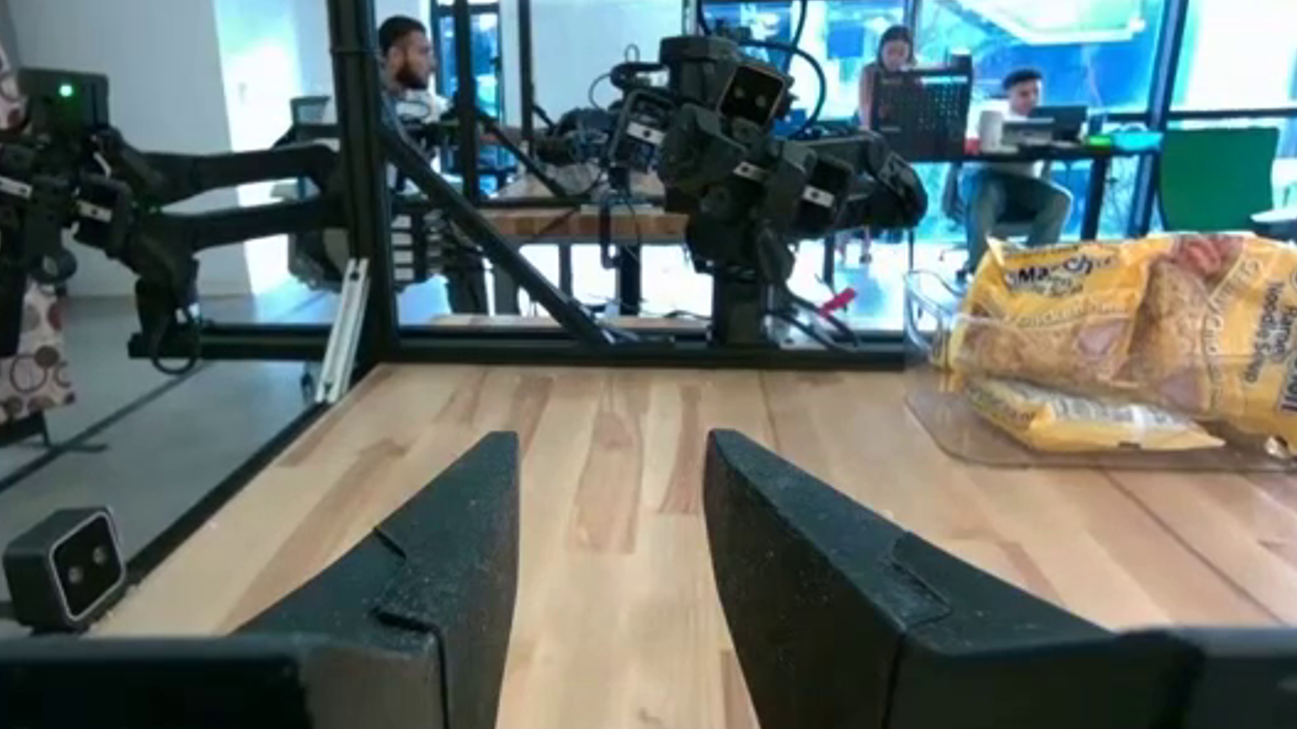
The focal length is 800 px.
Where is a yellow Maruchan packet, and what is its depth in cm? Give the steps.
Pixel: (1064, 424)
Edge pixels: (969, 404), (1197, 447)
Span in pixels = sqrt((1197 - 969)^2 + (447 - 404)^2) = 232 px
Actual span ≈ 14.7 cm
Distance from the camera = focal length * actual span / span in pixels = 800 * 14.7 / 232 = 50.7 cm
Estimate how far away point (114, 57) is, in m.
3.34
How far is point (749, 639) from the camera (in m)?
0.09
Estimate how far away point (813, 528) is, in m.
0.08
